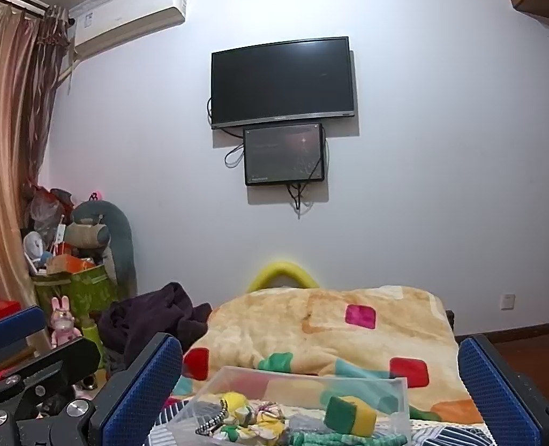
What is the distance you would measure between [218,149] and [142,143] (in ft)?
1.591

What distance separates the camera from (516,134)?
1.380 m

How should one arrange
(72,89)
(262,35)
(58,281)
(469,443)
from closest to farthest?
(469,443)
(58,281)
(262,35)
(72,89)

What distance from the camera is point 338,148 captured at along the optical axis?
1.582 m

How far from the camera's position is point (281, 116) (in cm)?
155.1

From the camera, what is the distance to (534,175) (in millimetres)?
1377

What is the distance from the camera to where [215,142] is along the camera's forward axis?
1701 mm

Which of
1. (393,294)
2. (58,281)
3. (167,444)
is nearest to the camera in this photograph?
(167,444)

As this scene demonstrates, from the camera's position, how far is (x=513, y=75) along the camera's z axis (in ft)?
4.410

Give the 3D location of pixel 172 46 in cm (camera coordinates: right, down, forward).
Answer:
(-62.9, -104.6, 170.5)

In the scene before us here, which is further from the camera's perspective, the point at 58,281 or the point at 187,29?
the point at 187,29

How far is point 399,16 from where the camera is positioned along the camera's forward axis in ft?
4.738

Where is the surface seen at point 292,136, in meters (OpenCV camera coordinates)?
(0.080, -0.414, 1.546)

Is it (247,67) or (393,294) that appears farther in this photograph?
(247,67)

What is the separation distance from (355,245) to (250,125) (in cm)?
79.6

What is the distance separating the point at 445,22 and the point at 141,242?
83.43 inches

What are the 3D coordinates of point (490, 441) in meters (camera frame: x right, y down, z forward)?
(0.256, 0.265, 0.273)

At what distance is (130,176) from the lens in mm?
1818

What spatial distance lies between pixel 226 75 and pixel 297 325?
1310 mm

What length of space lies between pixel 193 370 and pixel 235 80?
136.6cm

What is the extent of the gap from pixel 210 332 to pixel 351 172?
1.059 metres

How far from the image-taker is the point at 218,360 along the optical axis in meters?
0.757
